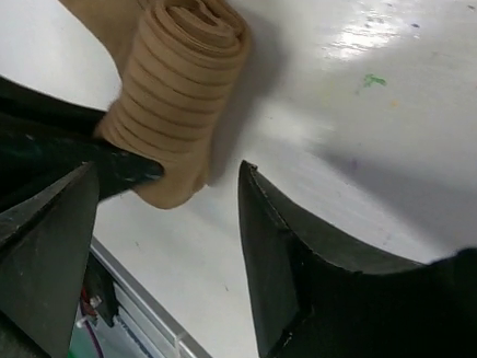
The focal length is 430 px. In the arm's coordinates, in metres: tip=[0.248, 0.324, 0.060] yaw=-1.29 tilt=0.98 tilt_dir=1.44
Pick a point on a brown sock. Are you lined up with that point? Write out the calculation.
Brown sock: at (176, 42)
Going straight down, the gripper lands at: (264, 132)
Gap right in the picture: about -0.017 m
Gap up in the picture: about 0.039 m
Picture right, in the arm's axes = (cos(yaw), sin(yaw)) = (cos(-1.29), sin(-1.29)) = (0.277, -0.961)
Picture up, in the arm's axes = (-sin(yaw), cos(yaw)) = (0.961, 0.277)
Move = gap right * picture right + gap up * picture up = -0.017 * (0.277, -0.961) + 0.039 * (0.961, 0.277) = (0.033, 0.027) m
Target = tip + move = (0.248, 0.324) + (0.033, 0.027) = (0.281, 0.351) m
Distance to move = sqrt(0.033^2 + 0.027^2) = 0.043 m
Lined up (within 0.02 m)? 0.043 >= 0.02, so no
